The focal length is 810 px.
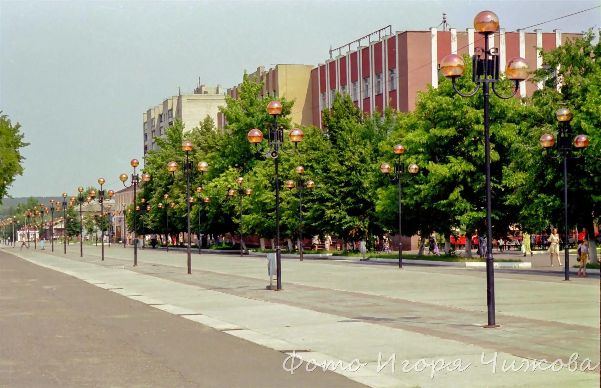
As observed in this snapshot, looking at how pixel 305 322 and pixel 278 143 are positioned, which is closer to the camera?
pixel 305 322

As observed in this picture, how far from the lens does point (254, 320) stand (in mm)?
15547

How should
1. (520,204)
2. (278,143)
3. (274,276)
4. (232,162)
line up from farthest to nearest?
(232,162)
(520,204)
(274,276)
(278,143)

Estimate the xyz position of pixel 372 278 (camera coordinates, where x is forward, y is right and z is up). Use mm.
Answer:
(28453, 2524, -2985)

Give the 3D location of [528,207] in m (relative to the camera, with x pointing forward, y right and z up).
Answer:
(35.00, 9.85, -0.57)

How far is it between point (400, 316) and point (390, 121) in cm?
4056

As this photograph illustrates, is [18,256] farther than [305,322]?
Yes

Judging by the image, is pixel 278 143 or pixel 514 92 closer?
pixel 514 92

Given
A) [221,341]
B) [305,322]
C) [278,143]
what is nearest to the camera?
[221,341]

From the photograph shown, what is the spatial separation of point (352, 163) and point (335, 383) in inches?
1760

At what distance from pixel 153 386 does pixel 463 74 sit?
1408 inches

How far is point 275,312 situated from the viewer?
669 inches

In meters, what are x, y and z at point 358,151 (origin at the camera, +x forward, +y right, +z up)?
(53.50, 3.85, 2.81)

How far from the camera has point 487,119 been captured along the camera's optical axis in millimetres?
13898

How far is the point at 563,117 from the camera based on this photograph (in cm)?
2595

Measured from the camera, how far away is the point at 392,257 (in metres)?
46.8

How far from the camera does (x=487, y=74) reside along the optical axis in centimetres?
1420

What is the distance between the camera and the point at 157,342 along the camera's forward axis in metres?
12.7

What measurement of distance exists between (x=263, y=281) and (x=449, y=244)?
21396 millimetres

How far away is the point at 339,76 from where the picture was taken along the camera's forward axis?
7344 centimetres

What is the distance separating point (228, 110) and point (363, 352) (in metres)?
63.6

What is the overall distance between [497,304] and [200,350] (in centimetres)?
846

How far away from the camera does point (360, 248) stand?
4872 cm
